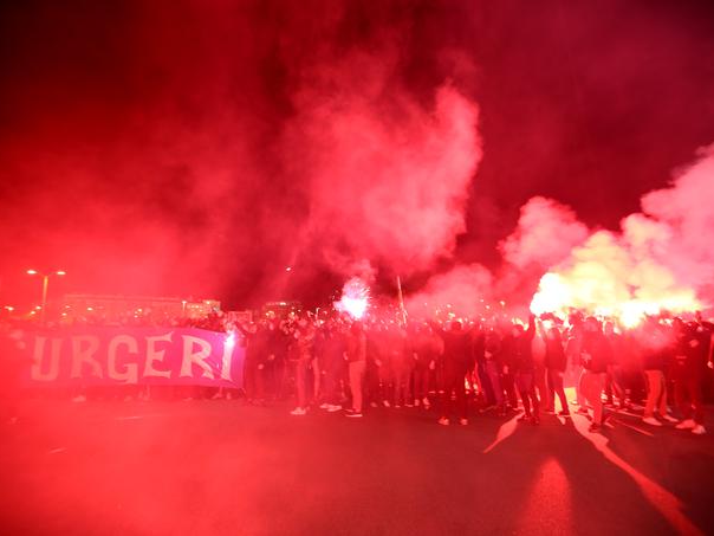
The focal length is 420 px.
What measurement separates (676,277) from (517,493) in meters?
10.5

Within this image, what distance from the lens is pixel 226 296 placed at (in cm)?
3569

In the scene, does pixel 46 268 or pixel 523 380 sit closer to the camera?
pixel 523 380

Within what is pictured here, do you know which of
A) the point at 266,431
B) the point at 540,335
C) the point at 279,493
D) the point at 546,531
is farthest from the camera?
the point at 540,335

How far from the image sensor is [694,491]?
13.5 feet

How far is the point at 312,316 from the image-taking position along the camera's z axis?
1133 centimetres

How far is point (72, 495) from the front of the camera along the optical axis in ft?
14.1

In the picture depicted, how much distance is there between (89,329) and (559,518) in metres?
10.4

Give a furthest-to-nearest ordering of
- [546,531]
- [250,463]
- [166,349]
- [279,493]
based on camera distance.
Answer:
[166,349] > [250,463] > [279,493] > [546,531]

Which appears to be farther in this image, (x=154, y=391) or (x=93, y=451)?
(x=154, y=391)

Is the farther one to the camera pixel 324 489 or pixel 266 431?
pixel 266 431

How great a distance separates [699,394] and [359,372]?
5.98m

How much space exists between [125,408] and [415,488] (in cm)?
730

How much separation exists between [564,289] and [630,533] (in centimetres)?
1090

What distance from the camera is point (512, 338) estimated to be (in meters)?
8.52

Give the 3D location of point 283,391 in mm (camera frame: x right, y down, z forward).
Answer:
(-1865, 3143, 10838)

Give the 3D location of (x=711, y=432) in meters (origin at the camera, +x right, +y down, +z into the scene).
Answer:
(5.67, 2.63, 6.50)

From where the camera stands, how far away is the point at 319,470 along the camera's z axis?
4.91 m

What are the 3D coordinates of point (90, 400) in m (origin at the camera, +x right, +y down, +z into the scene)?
(-6.17, 3.08, 10.06)

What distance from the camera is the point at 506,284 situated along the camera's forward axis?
840 inches

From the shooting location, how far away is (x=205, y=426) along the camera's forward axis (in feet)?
24.0

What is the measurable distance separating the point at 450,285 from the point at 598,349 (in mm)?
13462

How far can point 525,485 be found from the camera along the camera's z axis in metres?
4.34
